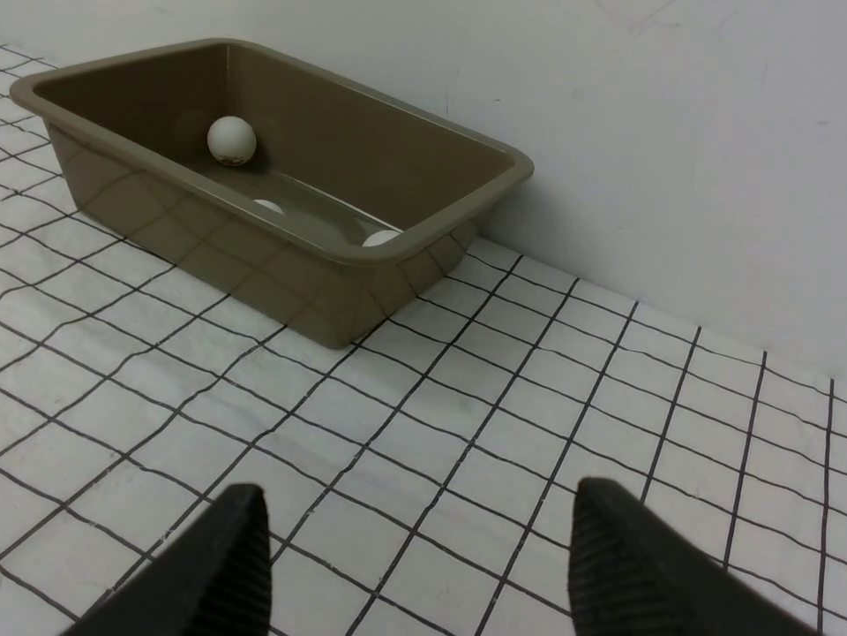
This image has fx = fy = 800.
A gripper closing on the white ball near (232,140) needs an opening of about 1.6 inches.
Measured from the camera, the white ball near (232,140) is 25.9 inches away.
